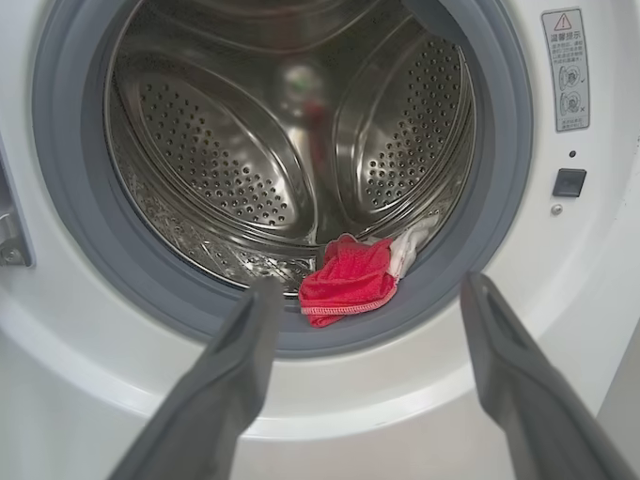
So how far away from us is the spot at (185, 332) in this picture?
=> Somewhere near 15 in.
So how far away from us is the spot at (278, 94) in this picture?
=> Somewhere near 26 in.
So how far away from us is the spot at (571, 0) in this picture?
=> Somewhere near 11 in.
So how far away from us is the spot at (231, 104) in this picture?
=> Somewhere near 26 in.
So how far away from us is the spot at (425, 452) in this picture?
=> Somewhere near 17 in.
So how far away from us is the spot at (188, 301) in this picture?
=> Somewhere near 15 in.
